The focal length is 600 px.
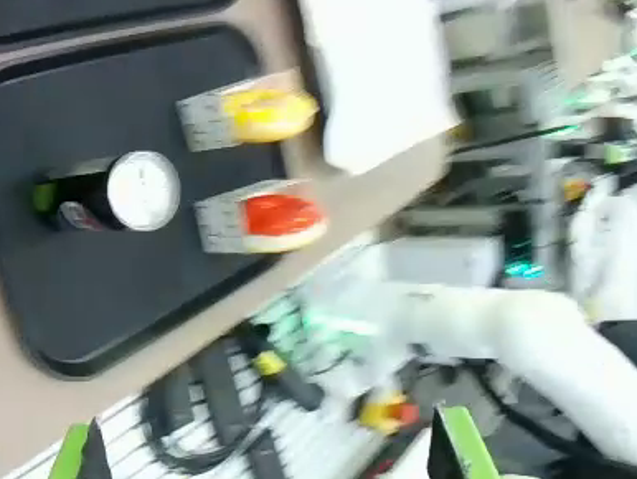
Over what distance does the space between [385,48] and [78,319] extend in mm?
523

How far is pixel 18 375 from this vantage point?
1.364ft

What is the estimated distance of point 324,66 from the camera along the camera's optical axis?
2.138ft

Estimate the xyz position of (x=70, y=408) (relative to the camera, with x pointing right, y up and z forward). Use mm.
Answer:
(-203, -141, 453)

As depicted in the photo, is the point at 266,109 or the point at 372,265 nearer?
the point at 266,109

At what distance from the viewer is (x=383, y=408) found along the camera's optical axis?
3.595 feet

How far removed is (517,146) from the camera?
235.1 cm

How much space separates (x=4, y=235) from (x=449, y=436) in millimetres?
390

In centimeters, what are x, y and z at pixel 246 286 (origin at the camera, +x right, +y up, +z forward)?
(-7.5, -4.9, 62.1)

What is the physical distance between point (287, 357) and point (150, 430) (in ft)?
0.799

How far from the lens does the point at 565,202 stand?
8.097ft

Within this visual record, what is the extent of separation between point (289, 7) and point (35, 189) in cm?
38.2

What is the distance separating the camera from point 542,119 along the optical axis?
225.4cm

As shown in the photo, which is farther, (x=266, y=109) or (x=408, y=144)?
(x=408, y=144)

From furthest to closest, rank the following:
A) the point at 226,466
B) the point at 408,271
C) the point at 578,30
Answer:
1. the point at 408,271
2. the point at 578,30
3. the point at 226,466

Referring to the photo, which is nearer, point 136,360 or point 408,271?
point 136,360

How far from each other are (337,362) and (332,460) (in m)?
0.195

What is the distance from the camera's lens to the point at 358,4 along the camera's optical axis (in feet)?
2.315

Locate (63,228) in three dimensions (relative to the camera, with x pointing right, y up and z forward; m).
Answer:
(-0.202, 0.009, 0.446)

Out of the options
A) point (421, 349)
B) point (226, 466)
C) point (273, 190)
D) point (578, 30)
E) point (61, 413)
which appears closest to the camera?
point (61, 413)

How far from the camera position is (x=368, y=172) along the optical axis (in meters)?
0.814

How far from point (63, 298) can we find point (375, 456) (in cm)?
86.8

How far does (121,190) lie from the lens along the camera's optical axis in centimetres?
36.0
